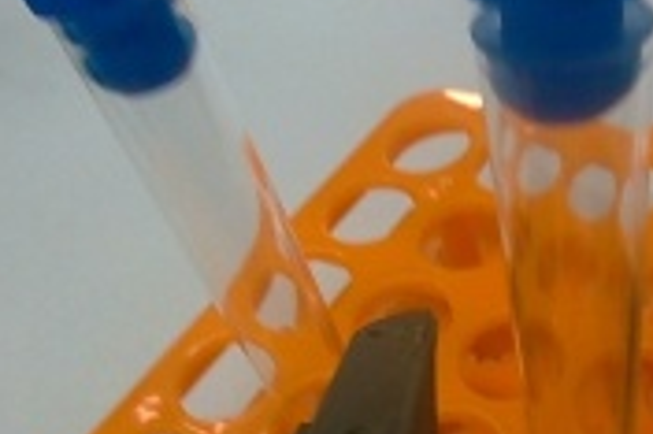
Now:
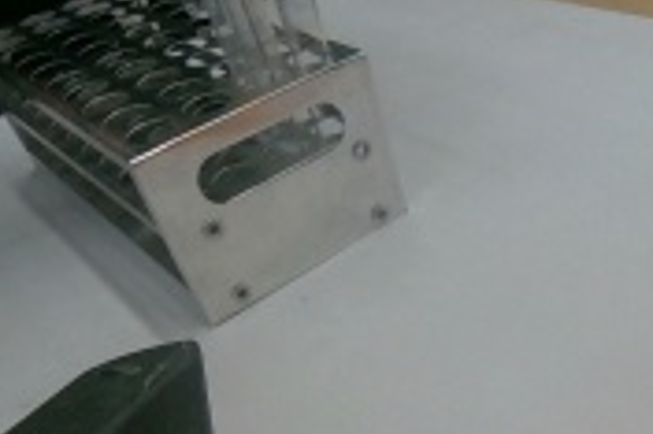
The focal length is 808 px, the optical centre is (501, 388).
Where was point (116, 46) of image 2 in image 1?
out of view
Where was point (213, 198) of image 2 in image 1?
out of view
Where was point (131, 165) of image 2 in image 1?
out of view
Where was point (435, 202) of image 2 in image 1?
out of view
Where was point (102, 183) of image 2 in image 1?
out of view
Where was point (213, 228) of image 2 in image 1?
out of view
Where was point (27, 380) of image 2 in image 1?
out of view
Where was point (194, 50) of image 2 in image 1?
out of view
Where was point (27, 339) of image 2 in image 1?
out of view
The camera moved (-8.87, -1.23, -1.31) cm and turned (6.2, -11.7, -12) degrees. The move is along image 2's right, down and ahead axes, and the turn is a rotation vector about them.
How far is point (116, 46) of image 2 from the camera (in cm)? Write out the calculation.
Same point in image 1: out of view, so can't triangulate
Estimated depth ≈ 36.9 cm
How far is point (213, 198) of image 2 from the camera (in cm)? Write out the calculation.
Same point in image 1: out of view, so can't triangulate
Estimated depth ≈ 30.5 cm
